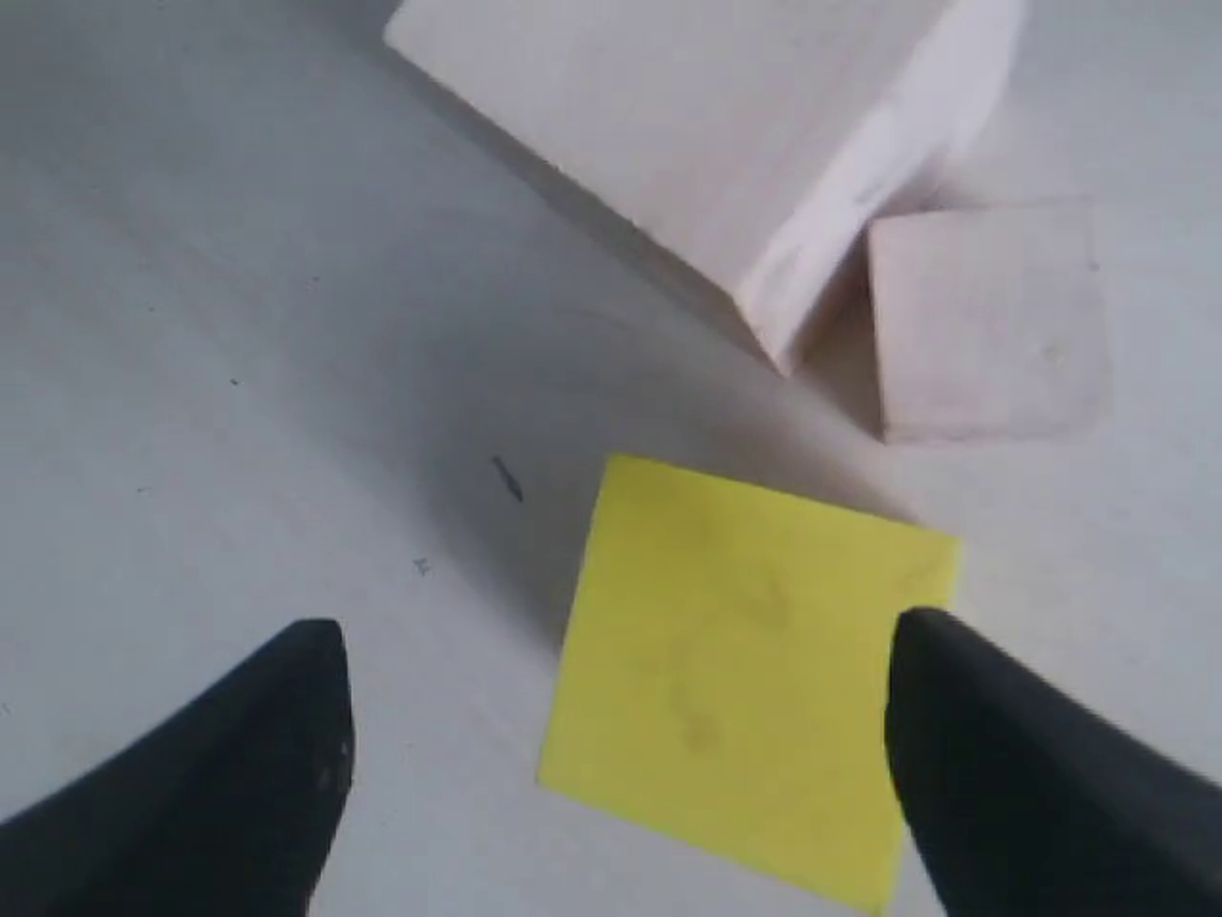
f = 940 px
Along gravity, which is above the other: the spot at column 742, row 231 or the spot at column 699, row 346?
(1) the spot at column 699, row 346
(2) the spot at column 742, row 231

2

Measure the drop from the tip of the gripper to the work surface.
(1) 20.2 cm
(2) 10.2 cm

2

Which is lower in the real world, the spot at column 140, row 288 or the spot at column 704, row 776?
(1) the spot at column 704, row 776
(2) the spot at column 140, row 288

2

